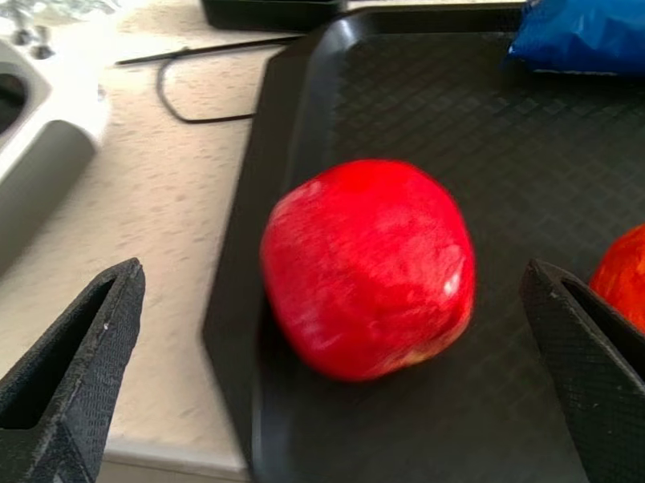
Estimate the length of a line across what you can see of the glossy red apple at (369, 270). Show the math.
Actual size: about 8.0 cm
Edge pixels: (331, 169), (406, 366)
Apparent size = sqrt((406 - 331)^2 + (366 - 169)^2) = 211 px
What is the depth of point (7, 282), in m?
0.299
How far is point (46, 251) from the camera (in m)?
0.308
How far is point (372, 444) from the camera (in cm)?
21.9
